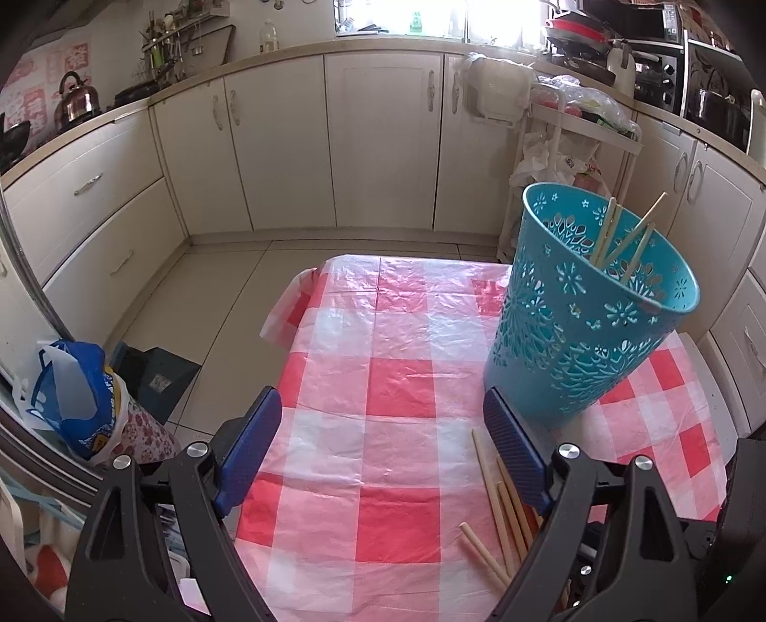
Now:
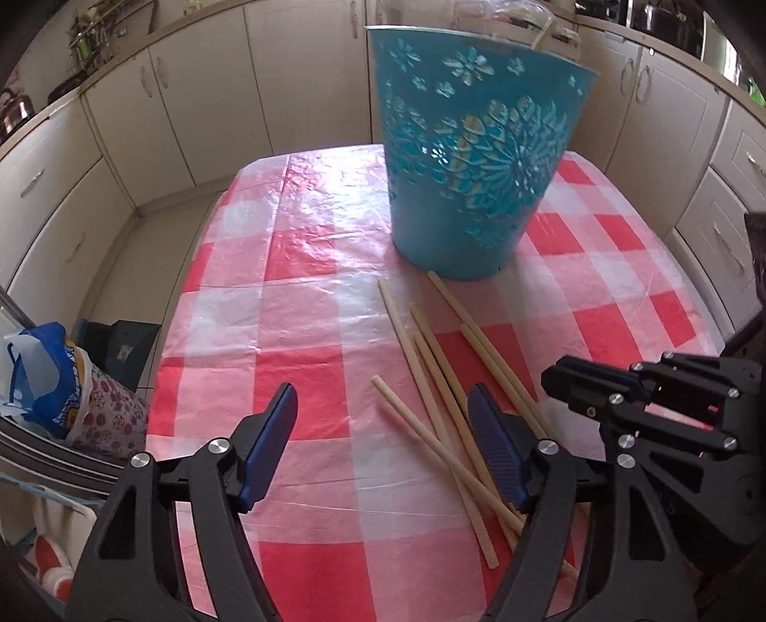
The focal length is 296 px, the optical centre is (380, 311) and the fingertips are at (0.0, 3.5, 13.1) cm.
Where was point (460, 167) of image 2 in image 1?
[576, 374]
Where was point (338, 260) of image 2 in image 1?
[437, 404]
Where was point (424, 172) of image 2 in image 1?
[545, 367]
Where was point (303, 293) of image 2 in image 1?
[405, 434]
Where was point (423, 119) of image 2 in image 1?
[564, 336]
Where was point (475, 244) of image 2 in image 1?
[561, 414]
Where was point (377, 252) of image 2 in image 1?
[470, 398]
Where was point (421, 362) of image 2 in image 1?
[501, 505]
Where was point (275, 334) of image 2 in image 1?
[380, 472]
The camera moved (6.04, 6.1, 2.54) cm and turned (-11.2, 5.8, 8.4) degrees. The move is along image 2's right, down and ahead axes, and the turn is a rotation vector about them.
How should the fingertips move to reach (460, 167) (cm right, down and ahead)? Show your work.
In image 1: (576, 374)
Lens distortion: too large to triangulate
Depth by eye ≈ 12.6 cm
Right of the camera ≈ 3.8 cm
Down from the camera ≈ -6.9 cm
From the fingertips = (right, down, depth) - fingertips = (3.8, -6.9, 12.6) - (0.0, 3.5, 13.1) = (3.8, -10.4, -0.5) cm
Between the fingers? no
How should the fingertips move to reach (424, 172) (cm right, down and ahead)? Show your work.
In image 1: (545, 367)
Lens distortion: too large to triangulate
Depth by eye ≈ 14.0 cm
Right of the camera ≈ 2.3 cm
Down from the camera ≈ -7.2 cm
From the fingertips = (right, down, depth) - fingertips = (2.3, -7.2, 14.0) - (0.0, 3.5, 13.1) = (2.3, -10.7, 0.9) cm
Between the fingers? no
